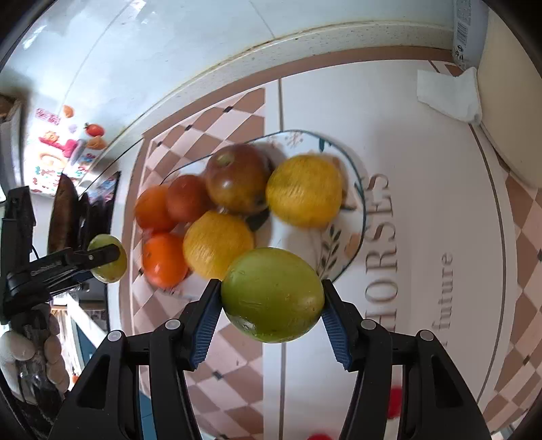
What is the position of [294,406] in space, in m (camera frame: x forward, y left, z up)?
(0.157, -0.026, -0.182)

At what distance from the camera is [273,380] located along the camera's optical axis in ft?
0.569

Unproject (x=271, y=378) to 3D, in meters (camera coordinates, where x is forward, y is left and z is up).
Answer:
(0.174, -0.002, -0.152)

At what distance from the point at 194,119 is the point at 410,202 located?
0.332 meters

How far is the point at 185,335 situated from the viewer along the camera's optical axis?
67mm

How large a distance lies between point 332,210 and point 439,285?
0.382 feet

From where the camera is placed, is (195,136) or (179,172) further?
(195,136)

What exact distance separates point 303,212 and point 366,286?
8.6cm

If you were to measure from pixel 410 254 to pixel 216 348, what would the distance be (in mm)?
221

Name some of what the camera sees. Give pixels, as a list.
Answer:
- patterned glass plate (352, 244)

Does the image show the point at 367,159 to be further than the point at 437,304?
Yes

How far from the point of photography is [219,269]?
0.157 meters

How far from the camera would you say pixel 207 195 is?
19.7 centimetres

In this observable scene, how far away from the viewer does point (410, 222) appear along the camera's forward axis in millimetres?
149

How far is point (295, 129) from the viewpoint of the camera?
21.3 centimetres

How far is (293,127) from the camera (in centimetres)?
21.4

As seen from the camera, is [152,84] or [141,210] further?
[152,84]

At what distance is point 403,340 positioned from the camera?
0.062 metres
